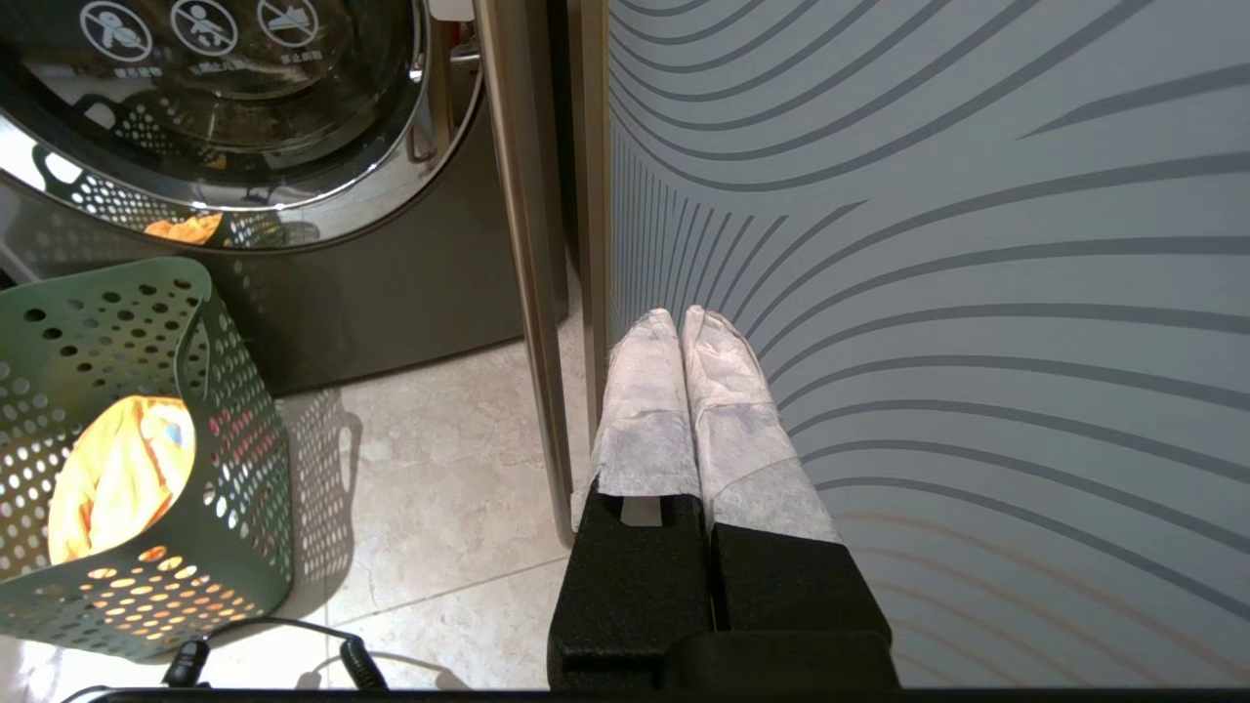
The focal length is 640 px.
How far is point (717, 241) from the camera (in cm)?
29.0
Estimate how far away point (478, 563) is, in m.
0.80
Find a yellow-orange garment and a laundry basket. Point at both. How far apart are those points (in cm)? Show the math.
Yellow-orange garment: pixel (132, 457), depth ≈ 73.6 cm
Laundry basket: pixel (119, 330), depth ≈ 76.7 cm
Gap in the image plane ≈ 15.4 cm
Depth gap = 76.7 - 73.6 = 3.1 cm
Total distance = √(gap in the image plane² + depth gap²) = √(15.4² + 3.1²) = 15.7 cm
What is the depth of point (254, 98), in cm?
64.3
